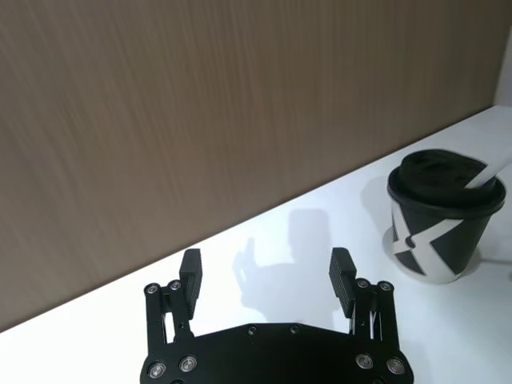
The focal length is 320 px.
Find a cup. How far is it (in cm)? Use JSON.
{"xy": [442, 216], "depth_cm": 24.4}
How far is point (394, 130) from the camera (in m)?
0.550
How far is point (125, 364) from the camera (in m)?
0.264
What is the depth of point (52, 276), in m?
0.316
